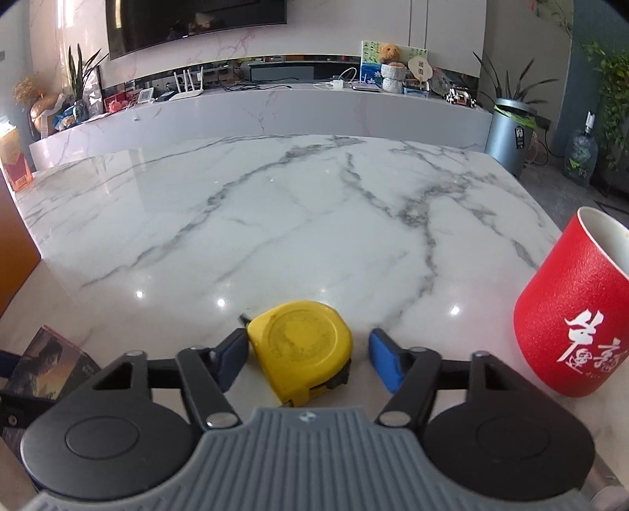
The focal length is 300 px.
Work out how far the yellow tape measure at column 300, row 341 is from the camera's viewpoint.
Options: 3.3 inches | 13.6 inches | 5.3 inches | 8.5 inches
5.3 inches
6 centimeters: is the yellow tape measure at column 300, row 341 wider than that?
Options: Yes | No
No
